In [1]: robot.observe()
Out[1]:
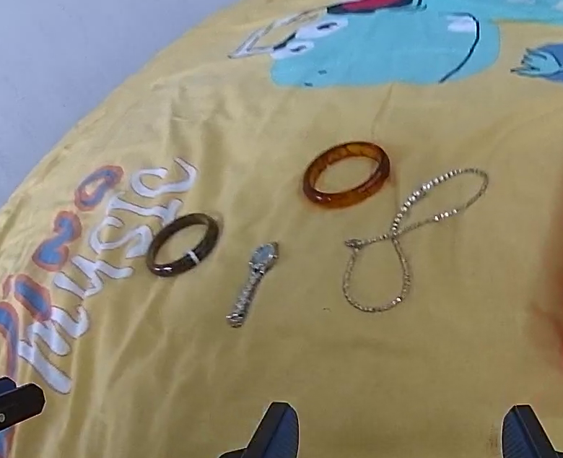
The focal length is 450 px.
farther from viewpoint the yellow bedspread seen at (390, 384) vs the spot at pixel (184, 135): the spot at pixel (184, 135)
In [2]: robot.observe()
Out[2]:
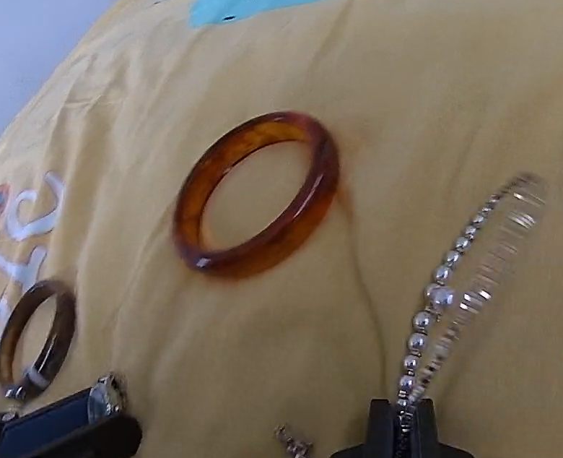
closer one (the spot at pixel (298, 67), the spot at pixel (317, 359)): the spot at pixel (317, 359)
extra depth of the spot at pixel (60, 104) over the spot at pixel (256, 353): 30.9 cm
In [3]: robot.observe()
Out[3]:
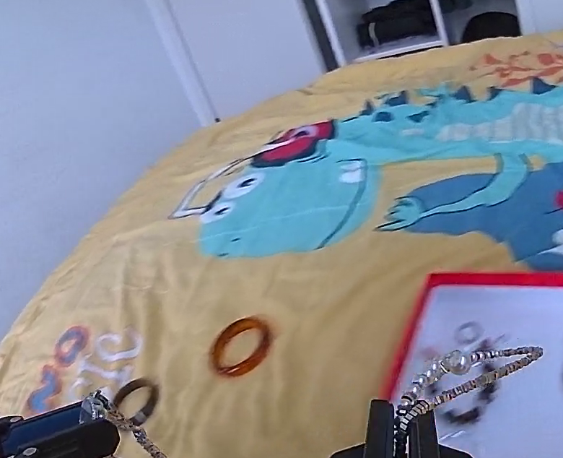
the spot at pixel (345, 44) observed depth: 159.9 cm
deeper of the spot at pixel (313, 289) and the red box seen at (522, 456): the spot at pixel (313, 289)
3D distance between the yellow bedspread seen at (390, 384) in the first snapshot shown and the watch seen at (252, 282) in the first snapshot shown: 14.1 cm
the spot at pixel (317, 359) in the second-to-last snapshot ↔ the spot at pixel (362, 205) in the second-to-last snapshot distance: 5.2 cm
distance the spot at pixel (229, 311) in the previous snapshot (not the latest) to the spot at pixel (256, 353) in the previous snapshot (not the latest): 2.2 cm
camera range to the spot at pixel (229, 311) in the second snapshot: 15.4 cm
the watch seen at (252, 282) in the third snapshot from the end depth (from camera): 33.7 cm
